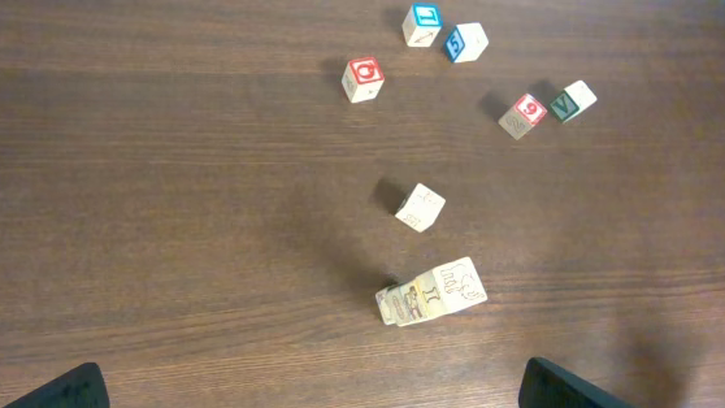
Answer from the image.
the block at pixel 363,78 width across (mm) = 43
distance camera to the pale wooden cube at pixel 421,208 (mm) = 391
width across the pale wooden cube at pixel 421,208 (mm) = 32
